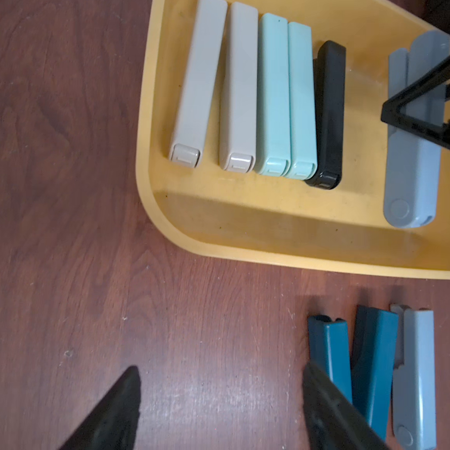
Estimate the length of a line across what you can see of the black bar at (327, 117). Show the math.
Real size: about 14.6 cm
Endpoints: (322, 189), (333, 42)
Size in pixels = sqrt((333 - 322)^2 + (189 - 42)^2) = 147 px
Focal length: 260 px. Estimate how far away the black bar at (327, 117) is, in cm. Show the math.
Depth = focal length * real size / size in pixels = 260 * 14.6 / 147 = 25.8 cm
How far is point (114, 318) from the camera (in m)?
0.210
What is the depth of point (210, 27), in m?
0.226
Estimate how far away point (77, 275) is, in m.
0.204
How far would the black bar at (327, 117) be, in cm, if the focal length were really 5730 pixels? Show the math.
Depth = focal length * real size / size in pixels = 5730 * 14.6 / 147 = 569.1 cm
